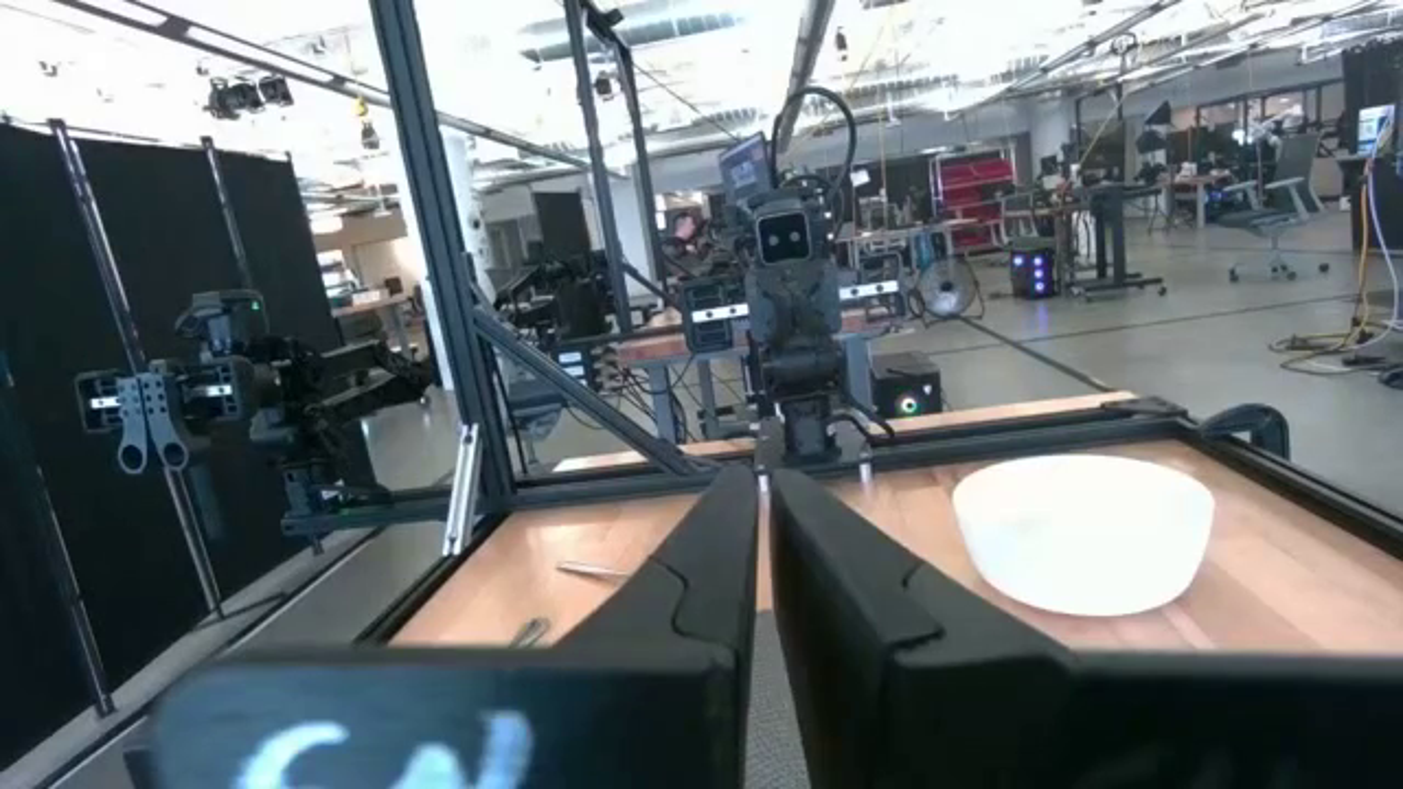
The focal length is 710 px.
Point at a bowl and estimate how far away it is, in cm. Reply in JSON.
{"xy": [1084, 524], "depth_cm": 54.8}
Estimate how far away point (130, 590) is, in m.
1.811
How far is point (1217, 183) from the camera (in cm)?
425.1
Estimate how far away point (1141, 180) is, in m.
4.326
